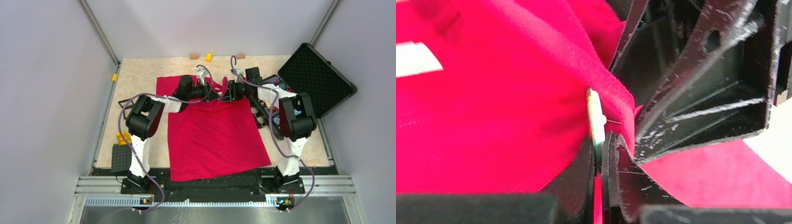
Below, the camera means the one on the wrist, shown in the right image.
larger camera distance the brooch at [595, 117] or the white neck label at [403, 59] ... The white neck label
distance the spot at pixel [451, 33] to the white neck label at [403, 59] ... 0.03 metres
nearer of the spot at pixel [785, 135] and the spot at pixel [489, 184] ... The spot at pixel [489, 184]
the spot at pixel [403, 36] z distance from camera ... 0.19 metres
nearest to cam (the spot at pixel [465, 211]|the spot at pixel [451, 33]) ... The spot at pixel [465, 211]
